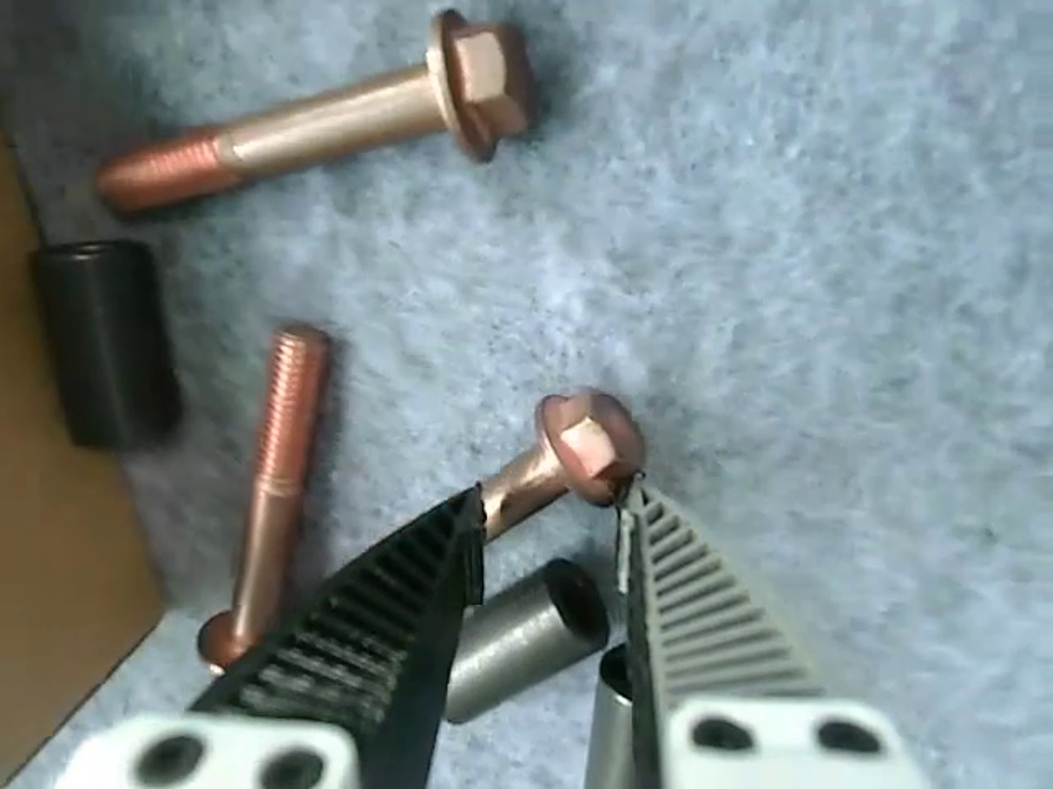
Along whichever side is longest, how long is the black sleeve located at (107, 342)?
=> about 37 millimeters
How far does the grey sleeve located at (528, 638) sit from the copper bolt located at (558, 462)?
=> about 36 millimeters
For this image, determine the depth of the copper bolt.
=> about 121 millimeters
